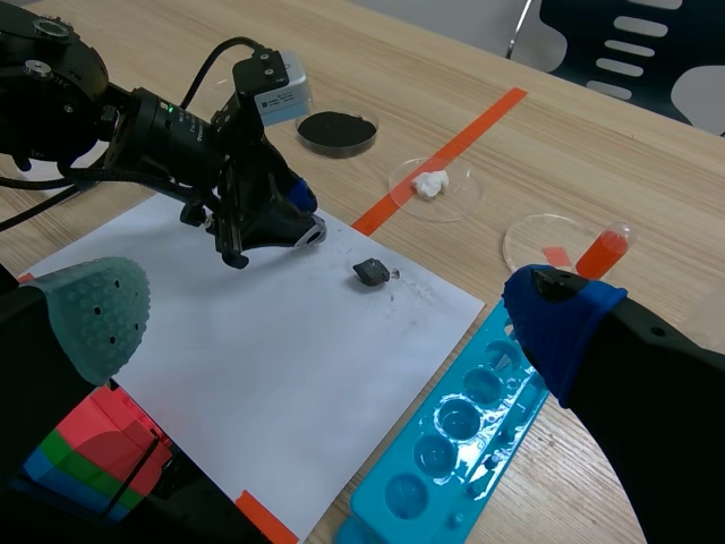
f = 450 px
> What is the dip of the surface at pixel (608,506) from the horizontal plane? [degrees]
Roughly 0°
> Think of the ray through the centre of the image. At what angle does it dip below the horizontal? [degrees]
Roughly 52°
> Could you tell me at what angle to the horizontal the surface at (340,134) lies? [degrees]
Roughly 2°
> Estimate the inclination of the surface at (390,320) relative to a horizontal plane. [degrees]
Roughly 1°
